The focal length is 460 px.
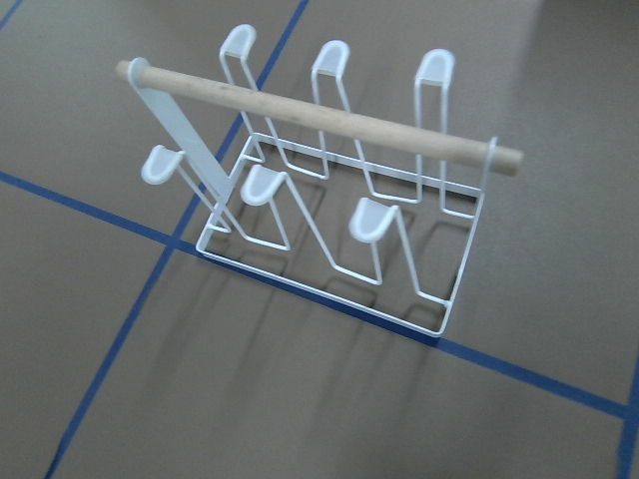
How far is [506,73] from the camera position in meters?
0.44

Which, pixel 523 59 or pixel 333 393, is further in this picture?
pixel 523 59

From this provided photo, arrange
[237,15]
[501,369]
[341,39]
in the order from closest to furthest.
[501,369] → [341,39] → [237,15]

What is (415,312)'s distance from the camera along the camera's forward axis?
0.38 meters

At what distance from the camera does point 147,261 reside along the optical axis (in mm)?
440

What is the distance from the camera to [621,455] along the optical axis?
316mm

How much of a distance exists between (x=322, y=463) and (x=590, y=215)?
29.2 centimetres

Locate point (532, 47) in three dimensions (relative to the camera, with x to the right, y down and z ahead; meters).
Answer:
(0.207, -0.186, 0.449)

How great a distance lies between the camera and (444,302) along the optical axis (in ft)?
1.21

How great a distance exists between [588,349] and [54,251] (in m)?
0.49

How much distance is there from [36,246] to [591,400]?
0.52 meters

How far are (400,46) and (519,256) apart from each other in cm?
25.0

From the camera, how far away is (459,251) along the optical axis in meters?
0.39

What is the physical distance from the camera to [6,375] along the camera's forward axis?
1.389 feet

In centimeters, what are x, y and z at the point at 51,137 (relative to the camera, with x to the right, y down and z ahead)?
(-30.5, -11.4, 52.2)

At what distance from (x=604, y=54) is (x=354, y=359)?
1.202ft

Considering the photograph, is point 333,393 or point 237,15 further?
point 237,15

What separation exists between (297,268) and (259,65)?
0.24m

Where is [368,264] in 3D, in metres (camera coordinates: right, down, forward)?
(0.041, 0.023, 0.397)

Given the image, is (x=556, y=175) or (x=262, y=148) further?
(x=262, y=148)

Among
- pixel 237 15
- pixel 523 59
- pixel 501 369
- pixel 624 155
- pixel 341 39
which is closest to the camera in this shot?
pixel 501 369

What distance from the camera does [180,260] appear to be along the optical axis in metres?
0.43

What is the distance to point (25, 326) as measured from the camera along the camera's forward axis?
17.26 inches
